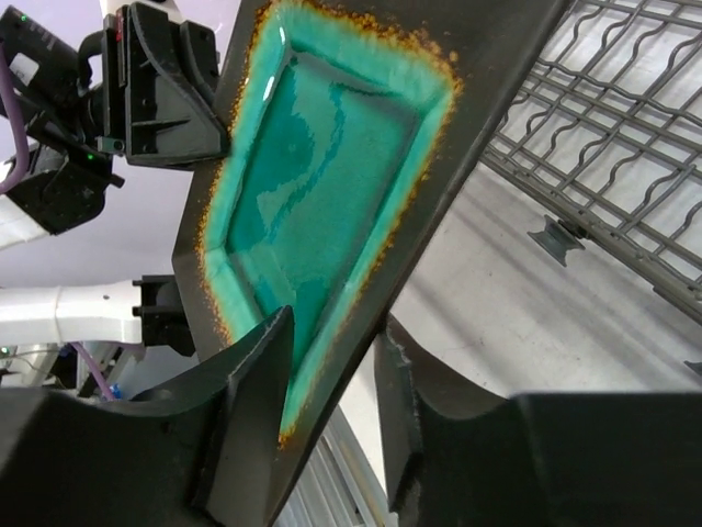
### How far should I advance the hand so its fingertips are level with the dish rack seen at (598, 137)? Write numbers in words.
two hundred two millimetres

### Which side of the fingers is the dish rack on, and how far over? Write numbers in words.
right: one hundred ninety-three millimetres

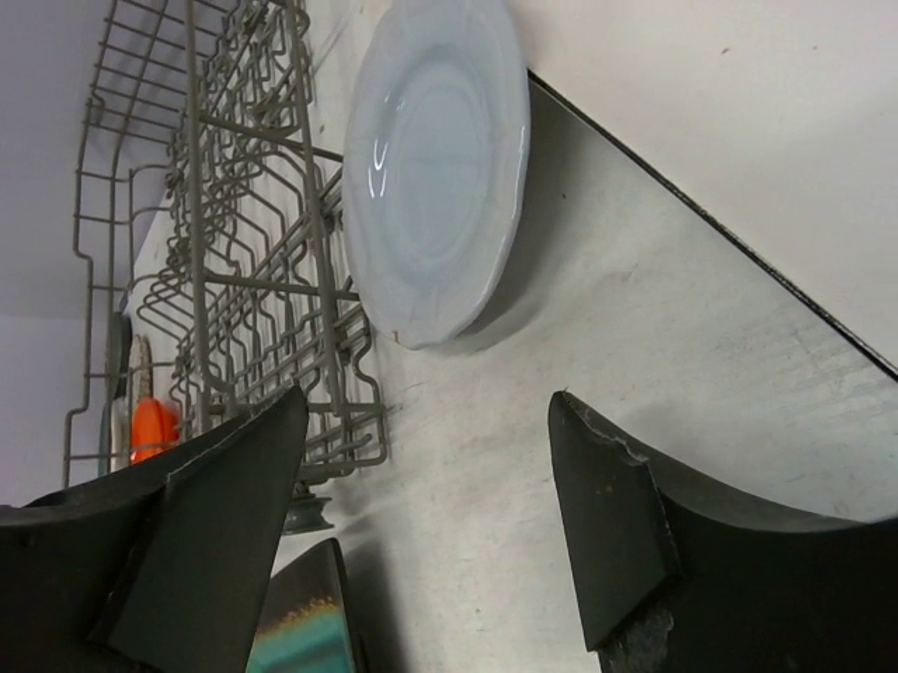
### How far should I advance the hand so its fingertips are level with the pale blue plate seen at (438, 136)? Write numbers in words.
one hundred thirty-eight millimetres

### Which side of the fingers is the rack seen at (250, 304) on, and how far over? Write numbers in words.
left: one hundred forty-eight millimetres

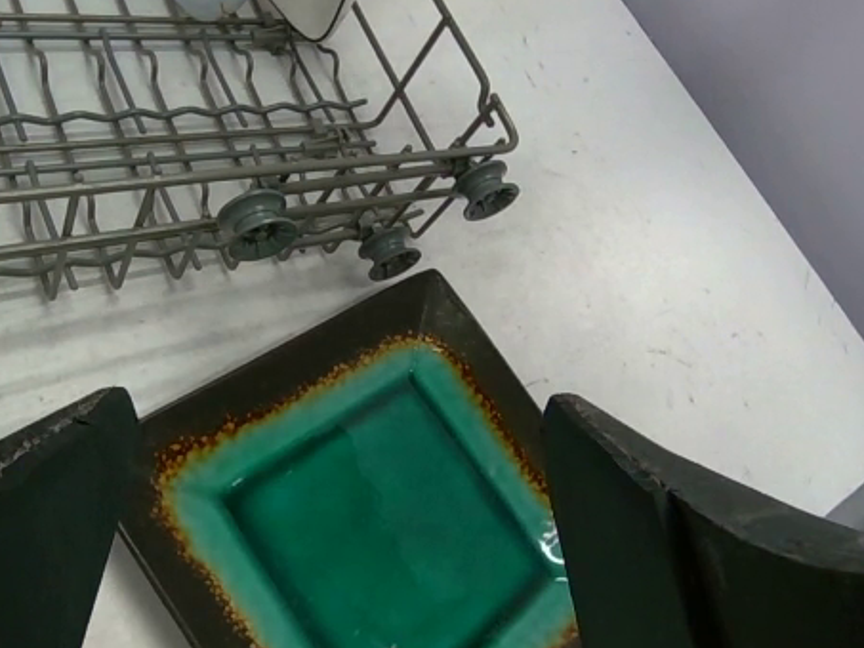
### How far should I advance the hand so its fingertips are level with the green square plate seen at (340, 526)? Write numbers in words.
fifty-nine millimetres

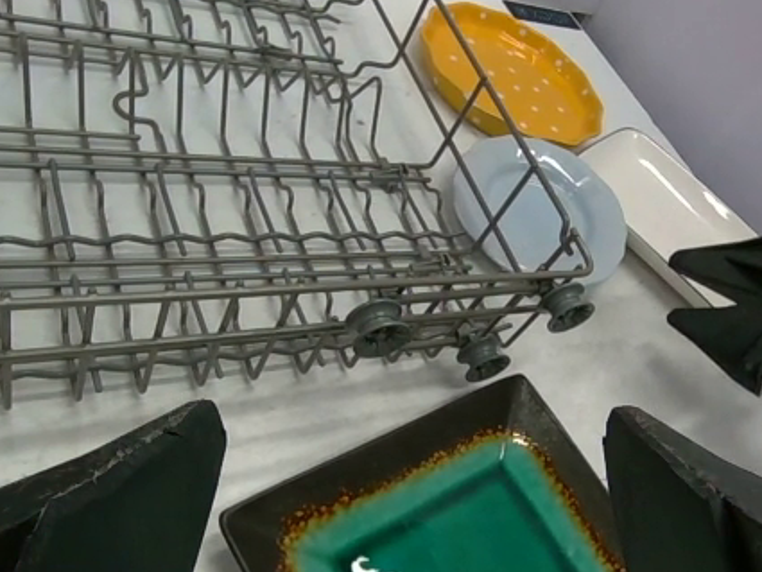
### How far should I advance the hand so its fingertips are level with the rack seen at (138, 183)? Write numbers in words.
two hundred fifty-nine millimetres

